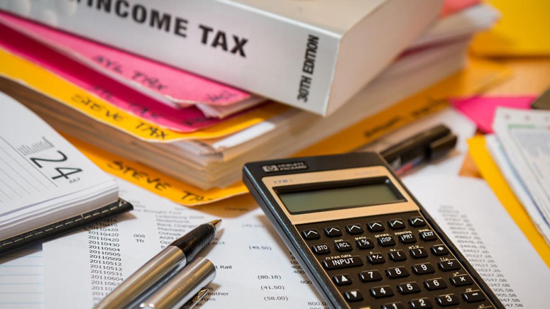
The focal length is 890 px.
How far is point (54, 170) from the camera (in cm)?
47.4
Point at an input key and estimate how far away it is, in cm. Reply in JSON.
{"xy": [343, 262], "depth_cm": 44.0}
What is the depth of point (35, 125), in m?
0.499
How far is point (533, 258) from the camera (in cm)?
49.0
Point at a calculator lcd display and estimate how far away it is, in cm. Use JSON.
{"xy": [340, 197], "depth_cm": 48.6}
